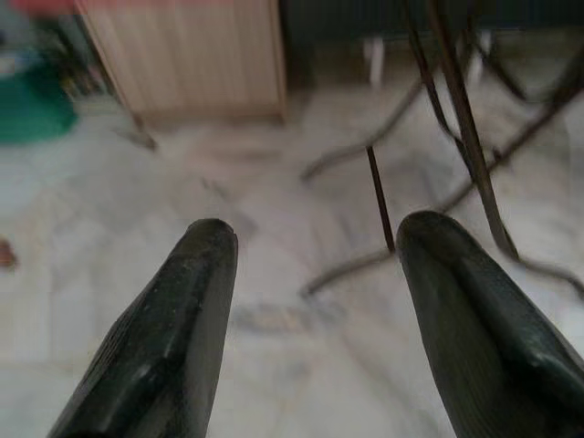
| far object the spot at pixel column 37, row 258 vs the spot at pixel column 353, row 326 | the spot at pixel column 37, row 258 |
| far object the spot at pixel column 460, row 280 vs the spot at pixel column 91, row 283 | the spot at pixel column 91, row 283 |
